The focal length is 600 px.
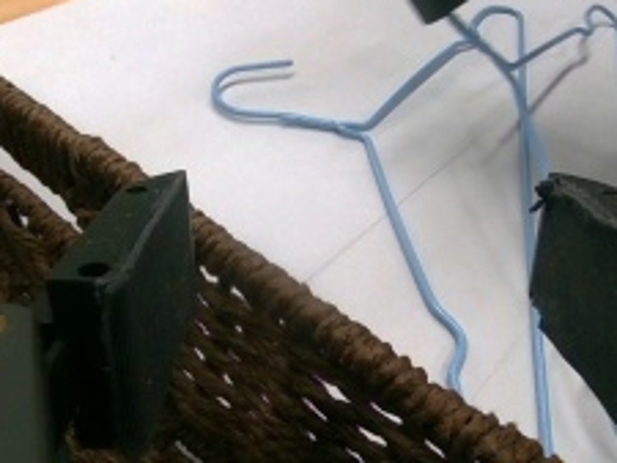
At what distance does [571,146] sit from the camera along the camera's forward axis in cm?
36.9

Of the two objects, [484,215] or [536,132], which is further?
[536,132]

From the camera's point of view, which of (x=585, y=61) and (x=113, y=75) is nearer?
(x=113, y=75)

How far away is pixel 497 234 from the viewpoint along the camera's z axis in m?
0.31

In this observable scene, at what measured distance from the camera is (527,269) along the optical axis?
0.969ft

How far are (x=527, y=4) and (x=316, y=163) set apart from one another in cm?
28.4

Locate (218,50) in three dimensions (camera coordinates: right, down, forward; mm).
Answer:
(-61, -122, 415)

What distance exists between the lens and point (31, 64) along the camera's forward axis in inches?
15.27

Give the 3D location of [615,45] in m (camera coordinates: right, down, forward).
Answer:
(0.241, -0.146, 0.466)

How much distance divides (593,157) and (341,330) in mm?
303

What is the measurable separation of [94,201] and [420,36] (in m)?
0.34

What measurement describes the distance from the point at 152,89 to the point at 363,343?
0.30 meters

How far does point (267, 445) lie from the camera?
162 mm

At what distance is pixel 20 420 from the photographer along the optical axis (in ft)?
0.20

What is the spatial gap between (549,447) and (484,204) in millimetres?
142

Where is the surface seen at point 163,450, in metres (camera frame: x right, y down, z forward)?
(-0.053, 0.081, 0.216)

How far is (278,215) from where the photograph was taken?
12.18 inches

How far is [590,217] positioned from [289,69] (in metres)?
0.33

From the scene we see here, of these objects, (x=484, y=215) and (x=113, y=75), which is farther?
(x=113, y=75)

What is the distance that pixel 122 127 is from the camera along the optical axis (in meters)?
0.35

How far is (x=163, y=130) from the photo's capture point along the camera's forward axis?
1.152 ft

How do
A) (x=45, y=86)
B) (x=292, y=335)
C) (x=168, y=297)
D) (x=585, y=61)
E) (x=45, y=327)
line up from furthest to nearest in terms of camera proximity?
(x=585, y=61)
(x=45, y=86)
(x=292, y=335)
(x=168, y=297)
(x=45, y=327)

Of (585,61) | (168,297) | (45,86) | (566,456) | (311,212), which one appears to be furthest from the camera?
(585,61)
